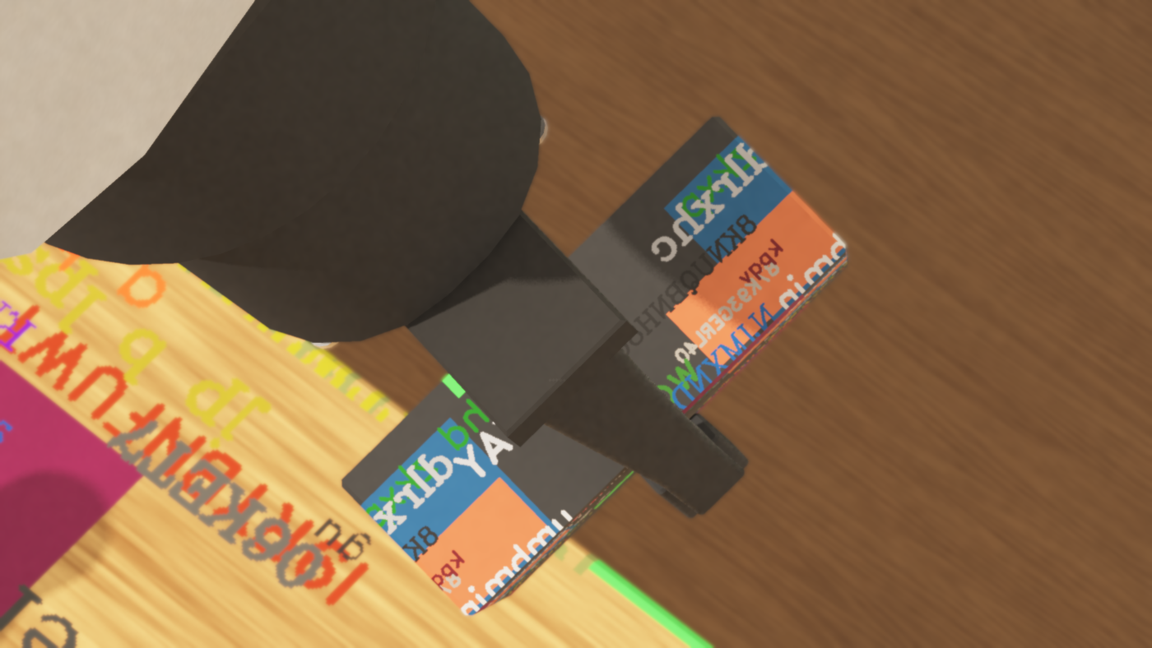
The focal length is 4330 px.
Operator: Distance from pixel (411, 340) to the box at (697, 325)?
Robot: 120.8 centimetres
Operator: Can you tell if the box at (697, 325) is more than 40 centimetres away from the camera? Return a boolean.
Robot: true
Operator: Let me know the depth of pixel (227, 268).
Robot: 53.8 centimetres
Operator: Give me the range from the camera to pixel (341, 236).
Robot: 53.6 centimetres
